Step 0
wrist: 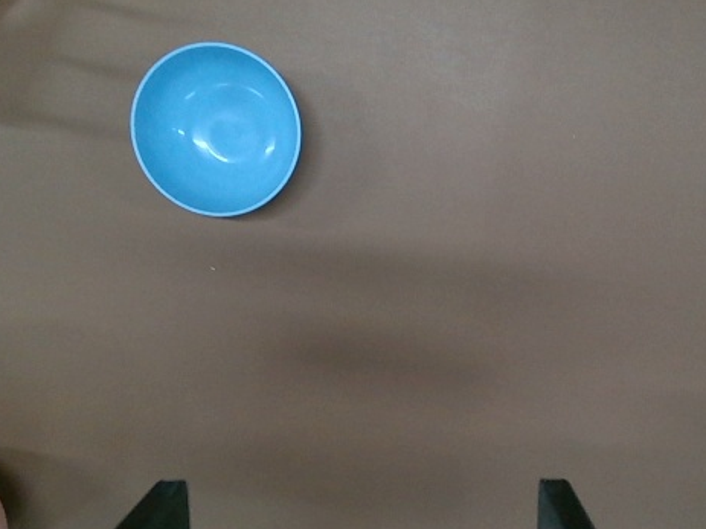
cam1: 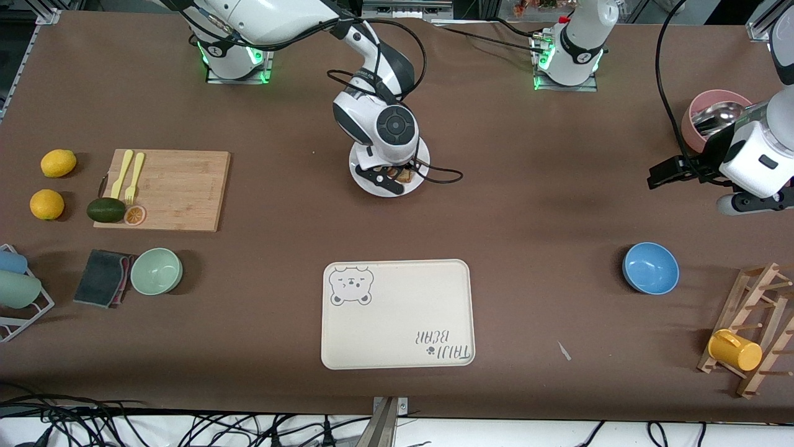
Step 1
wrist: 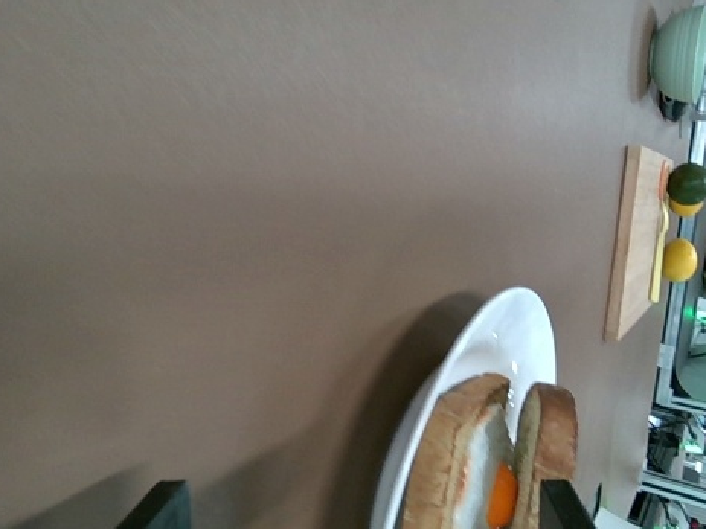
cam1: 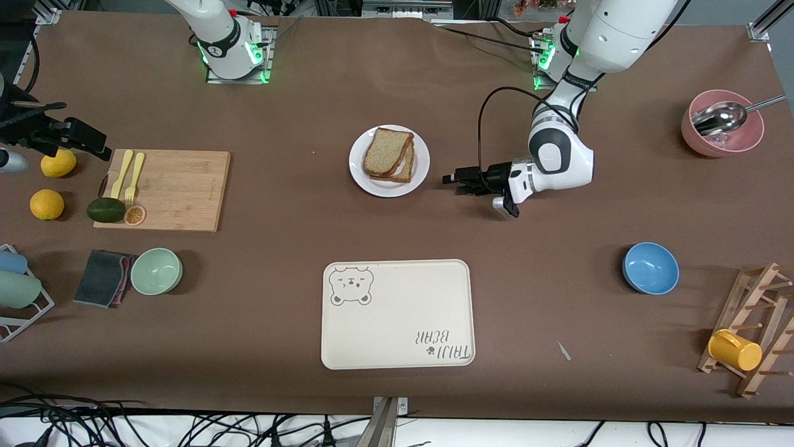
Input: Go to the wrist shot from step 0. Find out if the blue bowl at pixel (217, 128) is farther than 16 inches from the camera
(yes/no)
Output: yes
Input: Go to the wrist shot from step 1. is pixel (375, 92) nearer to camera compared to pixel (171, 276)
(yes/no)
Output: no
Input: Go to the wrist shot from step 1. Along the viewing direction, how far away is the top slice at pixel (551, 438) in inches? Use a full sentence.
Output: The depth at the top slice at pixel (551, 438) is 10.2 inches.
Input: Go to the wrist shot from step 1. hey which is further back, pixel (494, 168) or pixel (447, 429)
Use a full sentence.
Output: Measured from the camera, the farther of pixel (494, 168) and pixel (447, 429) is pixel (494, 168).
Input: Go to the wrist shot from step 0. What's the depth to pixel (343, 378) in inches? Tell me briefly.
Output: Pixel (343, 378) is at a depth of 22.2 inches.
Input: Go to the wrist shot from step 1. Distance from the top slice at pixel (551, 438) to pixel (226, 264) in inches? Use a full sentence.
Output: A straight line from pixel (226, 264) to the top slice at pixel (551, 438) would be 6.7 inches long.
